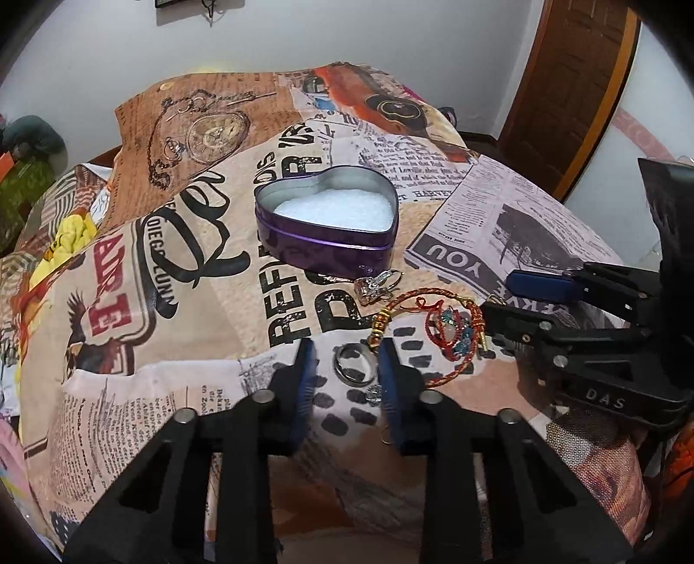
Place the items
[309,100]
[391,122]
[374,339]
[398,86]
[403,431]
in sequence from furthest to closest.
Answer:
[398,86], [391,122], [309,100], [374,339], [403,431]

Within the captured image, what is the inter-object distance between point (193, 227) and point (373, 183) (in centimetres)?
16.1

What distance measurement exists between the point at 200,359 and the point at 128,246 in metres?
0.129

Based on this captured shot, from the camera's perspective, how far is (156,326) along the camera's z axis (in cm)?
15.1

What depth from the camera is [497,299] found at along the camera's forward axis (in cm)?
16.0

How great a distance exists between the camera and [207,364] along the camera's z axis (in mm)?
125

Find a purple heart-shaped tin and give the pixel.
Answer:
(329, 221)

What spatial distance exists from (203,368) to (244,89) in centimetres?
55.5

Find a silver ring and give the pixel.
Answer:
(354, 364)

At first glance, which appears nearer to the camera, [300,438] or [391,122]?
[300,438]

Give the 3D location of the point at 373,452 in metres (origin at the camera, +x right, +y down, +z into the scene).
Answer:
(0.011, 0.070, 0.092)

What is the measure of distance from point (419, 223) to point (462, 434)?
17.7 centimetres

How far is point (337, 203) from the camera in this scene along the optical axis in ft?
0.604

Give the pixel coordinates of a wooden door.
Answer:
[572,87]

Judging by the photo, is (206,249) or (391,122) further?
(391,122)

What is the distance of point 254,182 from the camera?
0.219 meters

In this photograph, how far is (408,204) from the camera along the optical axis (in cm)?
22.6

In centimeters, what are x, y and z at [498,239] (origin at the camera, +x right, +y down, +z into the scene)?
(12.9, -3.5, 20.1)

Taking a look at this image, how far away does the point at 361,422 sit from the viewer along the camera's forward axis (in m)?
0.102

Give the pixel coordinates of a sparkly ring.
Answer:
(374, 284)

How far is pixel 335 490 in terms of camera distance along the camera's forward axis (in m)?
0.078
